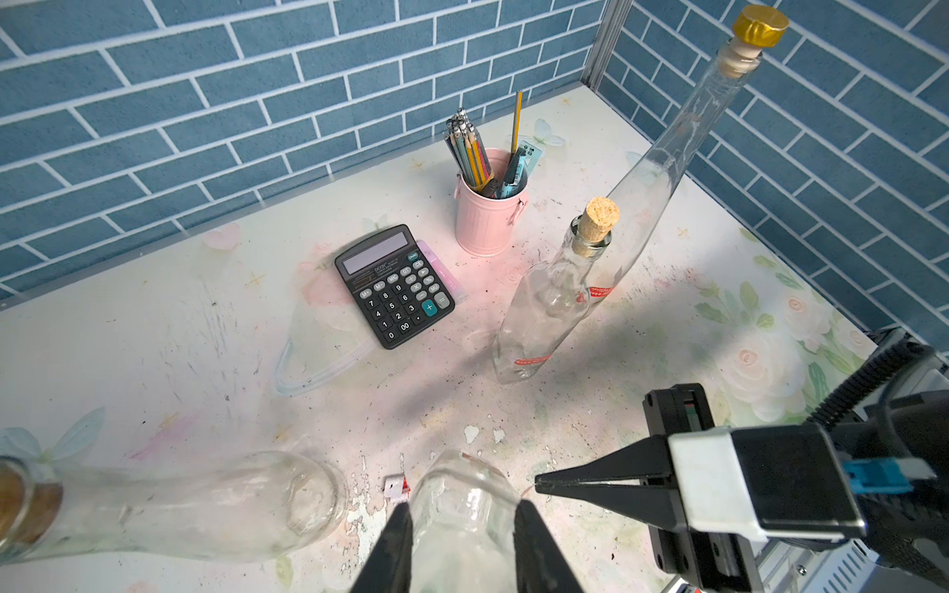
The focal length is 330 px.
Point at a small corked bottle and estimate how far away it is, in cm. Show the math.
Pixel: (548, 307)
Endpoints: (529, 269), (585, 315)
Size in the image = √((585 − 529)² + (315 − 269)²) = 72 px
Physical size ≈ 6.3 cm
Distance from the camera = focal length × physical size / size in the image = 330 × 6.3 / 72 = 28.9 cm
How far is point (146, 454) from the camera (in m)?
0.384
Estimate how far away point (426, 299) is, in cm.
47.7
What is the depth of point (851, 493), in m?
0.107
